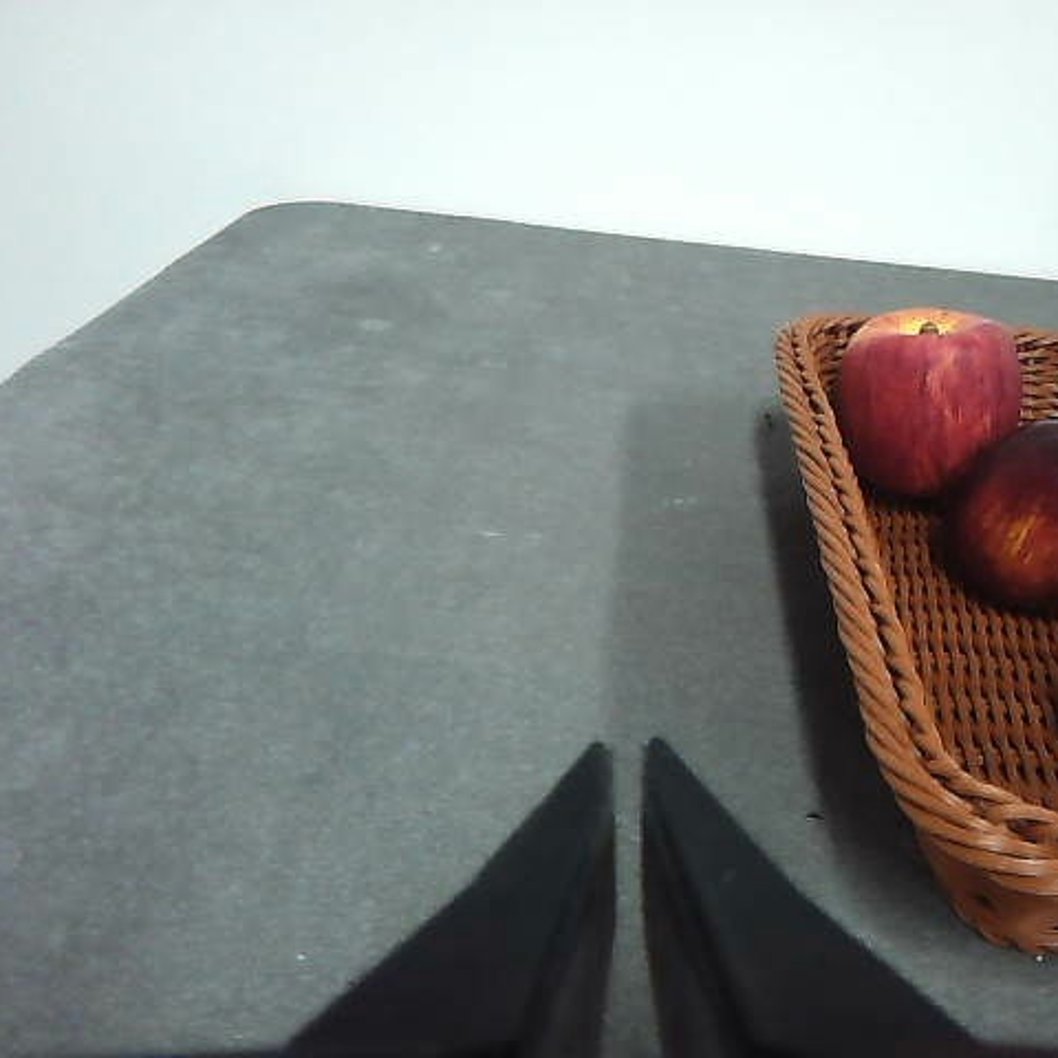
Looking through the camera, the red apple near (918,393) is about 36 centimetres away.
